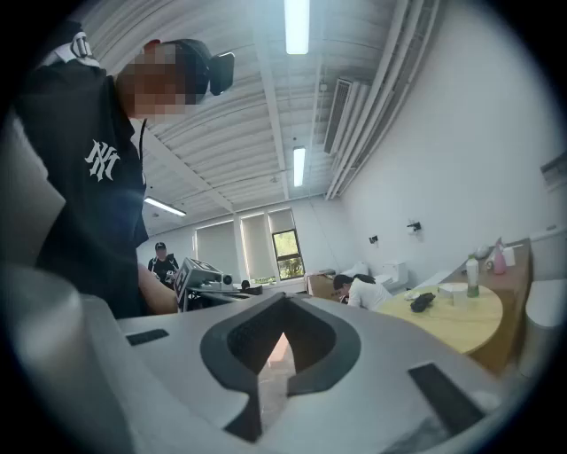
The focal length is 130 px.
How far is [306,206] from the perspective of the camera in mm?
3797

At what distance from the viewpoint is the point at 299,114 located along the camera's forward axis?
4.969ft

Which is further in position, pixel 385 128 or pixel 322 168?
pixel 322 168

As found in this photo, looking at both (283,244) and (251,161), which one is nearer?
(251,161)

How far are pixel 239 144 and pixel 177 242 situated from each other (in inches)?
157.18

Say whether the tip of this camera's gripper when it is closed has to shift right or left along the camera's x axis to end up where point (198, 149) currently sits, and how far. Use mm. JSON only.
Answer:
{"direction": "left", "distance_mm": 1267}

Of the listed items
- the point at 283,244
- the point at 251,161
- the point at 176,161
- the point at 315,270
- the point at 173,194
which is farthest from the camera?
the point at 283,244

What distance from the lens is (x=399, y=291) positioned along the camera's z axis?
1467mm

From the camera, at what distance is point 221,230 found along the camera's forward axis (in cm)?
386.6

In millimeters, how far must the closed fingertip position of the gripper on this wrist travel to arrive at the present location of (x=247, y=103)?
1863

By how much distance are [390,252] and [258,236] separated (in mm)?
3204

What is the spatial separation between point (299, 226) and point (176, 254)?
4.087 metres

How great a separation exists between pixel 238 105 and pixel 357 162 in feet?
7.367

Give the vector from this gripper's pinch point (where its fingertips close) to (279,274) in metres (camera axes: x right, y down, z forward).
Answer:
(-0.148, 1.303, 3.453)

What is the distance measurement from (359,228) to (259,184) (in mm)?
2608

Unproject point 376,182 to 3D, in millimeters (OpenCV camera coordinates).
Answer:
(1593, -745, 2010)

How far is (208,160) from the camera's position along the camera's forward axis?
189.4 cm

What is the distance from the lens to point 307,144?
206.7 centimetres

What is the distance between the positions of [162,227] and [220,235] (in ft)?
7.418

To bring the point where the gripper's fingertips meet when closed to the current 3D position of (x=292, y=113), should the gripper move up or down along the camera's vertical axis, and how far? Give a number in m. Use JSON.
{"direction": "up", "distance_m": 1.534}

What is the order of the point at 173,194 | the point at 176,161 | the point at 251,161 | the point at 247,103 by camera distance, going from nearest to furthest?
the point at 247,103 < the point at 176,161 < the point at 251,161 < the point at 173,194

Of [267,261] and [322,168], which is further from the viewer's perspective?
[267,261]

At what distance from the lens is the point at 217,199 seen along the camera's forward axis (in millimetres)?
2929

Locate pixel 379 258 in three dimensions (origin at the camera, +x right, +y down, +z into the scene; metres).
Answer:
(1.916, 0.678, 2.358)

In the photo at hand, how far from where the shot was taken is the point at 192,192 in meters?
2.638

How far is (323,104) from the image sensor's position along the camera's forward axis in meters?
1.375

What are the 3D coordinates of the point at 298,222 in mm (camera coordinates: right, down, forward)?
(363, -84, 3733)
